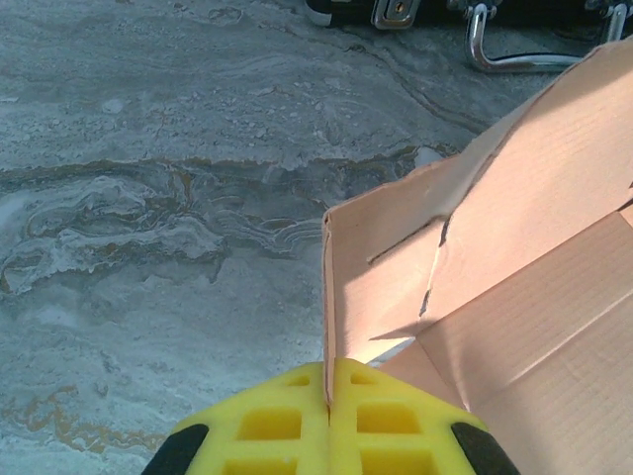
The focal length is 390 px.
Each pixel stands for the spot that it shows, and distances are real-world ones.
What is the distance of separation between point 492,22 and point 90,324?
297 mm

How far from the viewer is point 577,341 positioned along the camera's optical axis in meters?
0.181

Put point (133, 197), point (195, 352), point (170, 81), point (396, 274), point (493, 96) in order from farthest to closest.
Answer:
point (493, 96), point (170, 81), point (133, 197), point (195, 352), point (396, 274)

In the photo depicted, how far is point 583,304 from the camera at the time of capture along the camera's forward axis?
0.189 m

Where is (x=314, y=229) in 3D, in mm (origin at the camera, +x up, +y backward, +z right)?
(5, -197, -4)

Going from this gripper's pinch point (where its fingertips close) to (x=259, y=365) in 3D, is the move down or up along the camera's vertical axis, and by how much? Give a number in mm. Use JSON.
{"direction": "down", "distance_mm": 21}

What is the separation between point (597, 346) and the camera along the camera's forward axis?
181 millimetres

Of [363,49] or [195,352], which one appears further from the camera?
[363,49]

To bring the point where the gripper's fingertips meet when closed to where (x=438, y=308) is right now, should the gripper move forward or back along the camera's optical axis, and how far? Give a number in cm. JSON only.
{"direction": "forward", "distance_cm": 7.6}

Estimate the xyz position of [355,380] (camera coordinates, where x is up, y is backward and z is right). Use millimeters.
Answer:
(-29, -80, 7)

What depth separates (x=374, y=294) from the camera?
128 mm

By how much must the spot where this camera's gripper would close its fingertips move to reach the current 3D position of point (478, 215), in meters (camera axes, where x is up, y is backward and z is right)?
(0.043, -0.038, 0.052)

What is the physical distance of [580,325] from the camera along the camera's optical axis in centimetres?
18.5

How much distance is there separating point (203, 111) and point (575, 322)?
0.221 meters

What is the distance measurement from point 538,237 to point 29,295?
0.232m

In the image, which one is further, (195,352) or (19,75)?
(19,75)

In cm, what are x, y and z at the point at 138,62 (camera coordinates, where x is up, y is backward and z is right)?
(10.3, -22.5, -10.7)

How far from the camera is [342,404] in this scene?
69mm

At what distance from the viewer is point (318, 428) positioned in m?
0.061

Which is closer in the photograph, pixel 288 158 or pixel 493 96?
pixel 288 158

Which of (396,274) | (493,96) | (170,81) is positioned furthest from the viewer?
(493,96)

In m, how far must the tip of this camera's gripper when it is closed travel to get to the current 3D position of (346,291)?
0.031

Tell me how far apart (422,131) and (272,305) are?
0.438 ft

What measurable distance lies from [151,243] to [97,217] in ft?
0.101

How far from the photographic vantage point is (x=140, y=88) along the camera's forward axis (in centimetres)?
21.8

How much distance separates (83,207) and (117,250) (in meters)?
0.030

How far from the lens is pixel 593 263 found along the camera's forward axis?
0.198m
